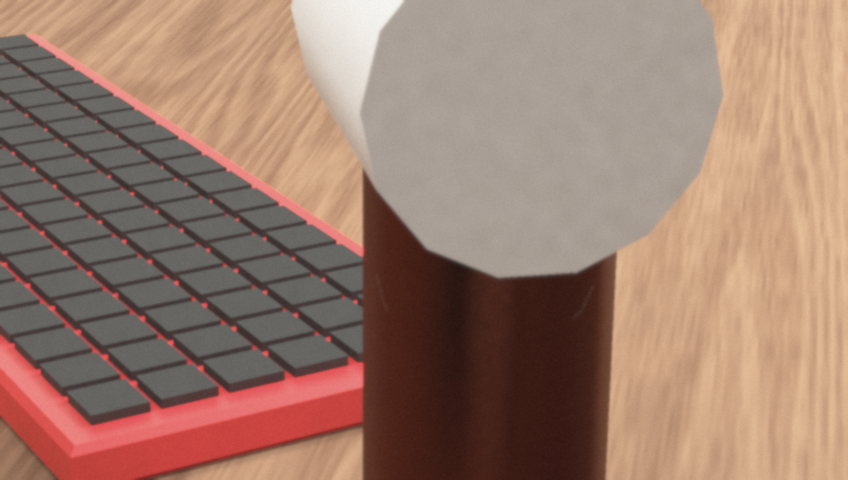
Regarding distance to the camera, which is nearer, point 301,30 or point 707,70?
point 707,70

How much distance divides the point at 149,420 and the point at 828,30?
0.493 metres

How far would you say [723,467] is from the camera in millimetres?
528

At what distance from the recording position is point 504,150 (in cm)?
32.7

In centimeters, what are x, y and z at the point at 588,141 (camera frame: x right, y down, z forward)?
(2.6, -1.6, 33.0)

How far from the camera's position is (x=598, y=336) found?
36.1 cm

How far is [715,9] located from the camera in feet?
3.126

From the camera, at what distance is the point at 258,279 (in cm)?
59.8

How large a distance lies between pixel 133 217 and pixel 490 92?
33.6 cm

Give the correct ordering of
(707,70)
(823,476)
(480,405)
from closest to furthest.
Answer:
1. (707,70)
2. (480,405)
3. (823,476)

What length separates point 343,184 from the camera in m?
0.724

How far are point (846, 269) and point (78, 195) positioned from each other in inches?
9.67

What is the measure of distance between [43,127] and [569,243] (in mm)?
430

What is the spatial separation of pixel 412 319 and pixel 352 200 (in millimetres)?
358

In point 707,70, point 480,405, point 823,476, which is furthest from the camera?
point 823,476

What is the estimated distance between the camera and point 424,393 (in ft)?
1.170

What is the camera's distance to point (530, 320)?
13.77 inches

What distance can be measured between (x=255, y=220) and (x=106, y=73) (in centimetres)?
22.7

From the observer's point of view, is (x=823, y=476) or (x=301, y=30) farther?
(x=823, y=476)

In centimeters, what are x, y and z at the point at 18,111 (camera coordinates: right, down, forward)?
(-14.5, -4.6, 74.2)

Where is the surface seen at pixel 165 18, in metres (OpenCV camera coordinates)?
(-0.116, -0.099, 0.927)

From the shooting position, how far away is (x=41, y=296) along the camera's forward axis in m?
0.590

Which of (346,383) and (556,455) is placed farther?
(346,383)
